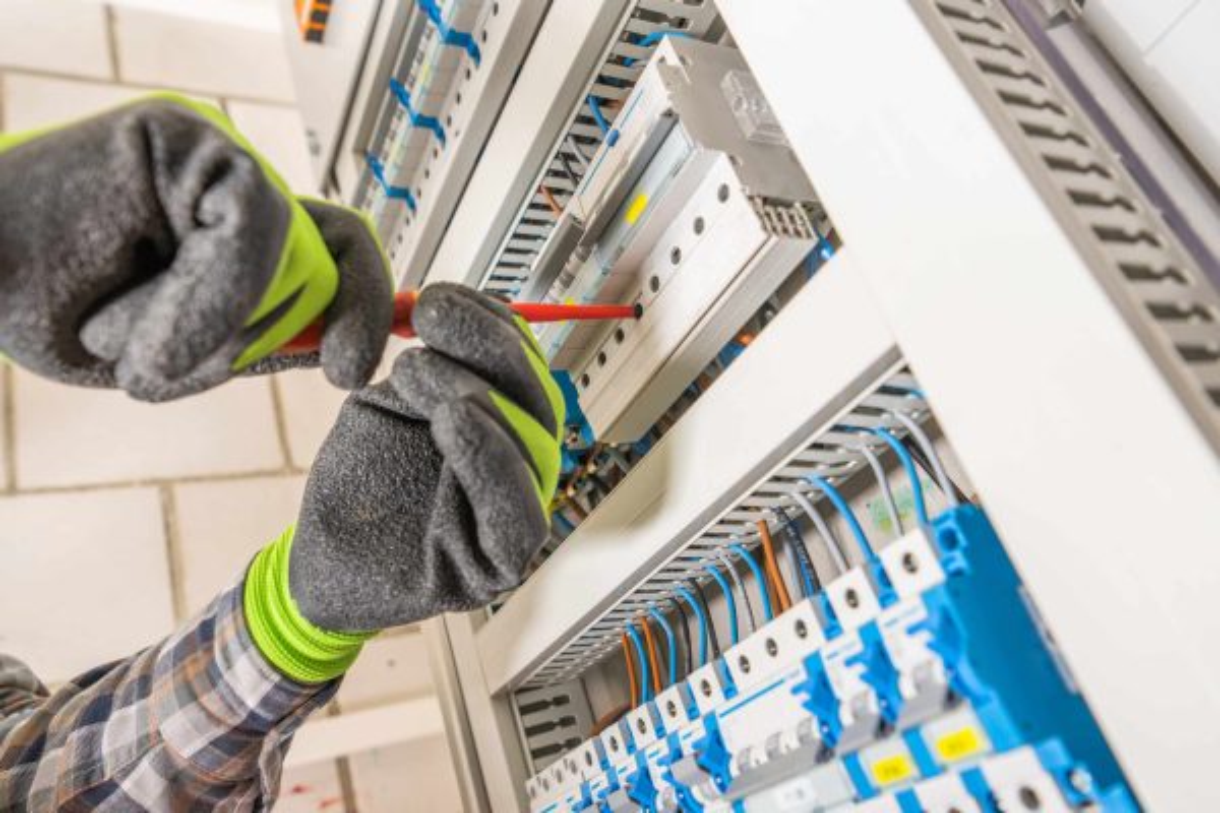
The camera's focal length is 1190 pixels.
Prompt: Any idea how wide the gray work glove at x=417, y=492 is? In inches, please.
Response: 3.5

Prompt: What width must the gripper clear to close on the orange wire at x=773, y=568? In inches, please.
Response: 0.2

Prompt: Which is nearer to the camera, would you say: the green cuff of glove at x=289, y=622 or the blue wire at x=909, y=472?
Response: blue wire

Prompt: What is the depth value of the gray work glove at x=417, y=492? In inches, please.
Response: 19.0

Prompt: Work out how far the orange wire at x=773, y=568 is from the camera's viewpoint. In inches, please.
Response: 19.9

